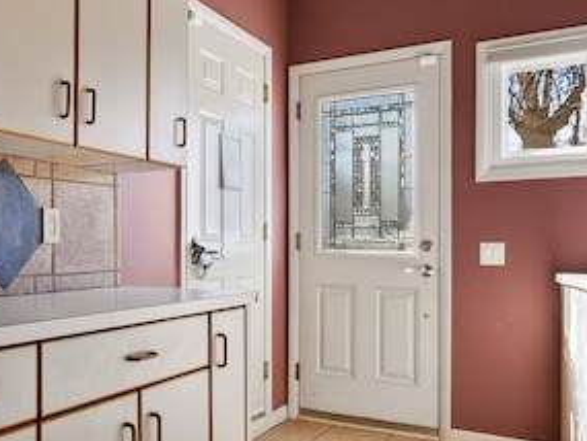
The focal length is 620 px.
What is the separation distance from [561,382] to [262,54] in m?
2.36

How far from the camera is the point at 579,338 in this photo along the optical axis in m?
2.86

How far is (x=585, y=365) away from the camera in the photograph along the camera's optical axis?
2.77 m

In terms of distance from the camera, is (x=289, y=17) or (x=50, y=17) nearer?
(x=50, y=17)

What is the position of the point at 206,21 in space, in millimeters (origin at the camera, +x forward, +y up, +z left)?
(3136, 977, 447)

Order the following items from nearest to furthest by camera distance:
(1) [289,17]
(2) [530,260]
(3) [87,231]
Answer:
(3) [87,231] < (2) [530,260] < (1) [289,17]

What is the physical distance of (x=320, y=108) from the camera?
3938 mm

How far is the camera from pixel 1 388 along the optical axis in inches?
43.6

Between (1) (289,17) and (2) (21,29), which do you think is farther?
(1) (289,17)

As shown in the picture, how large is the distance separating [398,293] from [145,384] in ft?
7.75

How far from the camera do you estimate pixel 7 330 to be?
43.9 inches

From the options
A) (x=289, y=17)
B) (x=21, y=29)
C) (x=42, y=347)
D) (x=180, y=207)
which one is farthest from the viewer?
(x=289, y=17)

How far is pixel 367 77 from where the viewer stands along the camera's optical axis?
3.82 meters

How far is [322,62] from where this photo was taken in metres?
3.92

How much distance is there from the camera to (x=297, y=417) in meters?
3.85

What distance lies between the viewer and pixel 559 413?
331cm

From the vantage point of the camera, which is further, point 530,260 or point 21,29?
point 530,260

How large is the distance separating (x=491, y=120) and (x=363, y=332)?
53.2 inches

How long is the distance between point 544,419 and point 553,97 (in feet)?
5.42

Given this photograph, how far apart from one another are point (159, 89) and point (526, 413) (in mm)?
2540

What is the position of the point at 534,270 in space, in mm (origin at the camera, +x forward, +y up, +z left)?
(3401, -273, -1204)

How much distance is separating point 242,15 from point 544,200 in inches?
73.1

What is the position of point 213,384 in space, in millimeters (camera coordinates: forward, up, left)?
(1810, -491, 245)
